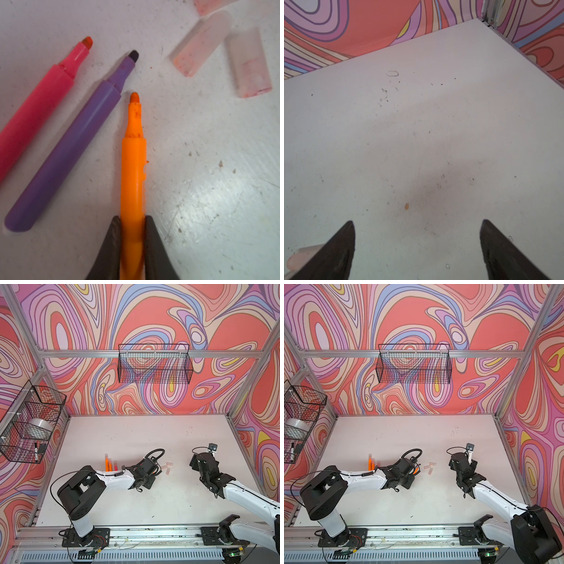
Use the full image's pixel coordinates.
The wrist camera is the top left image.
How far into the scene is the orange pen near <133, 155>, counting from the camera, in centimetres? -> around 8.6 cm
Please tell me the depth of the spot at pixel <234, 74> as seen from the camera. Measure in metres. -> around 0.105 m
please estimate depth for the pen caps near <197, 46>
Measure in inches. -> around 3.8 in
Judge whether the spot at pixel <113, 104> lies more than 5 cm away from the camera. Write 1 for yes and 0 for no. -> 1
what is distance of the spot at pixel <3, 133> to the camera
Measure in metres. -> around 0.085 m
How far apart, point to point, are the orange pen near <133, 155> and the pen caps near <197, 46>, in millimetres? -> around 73 mm
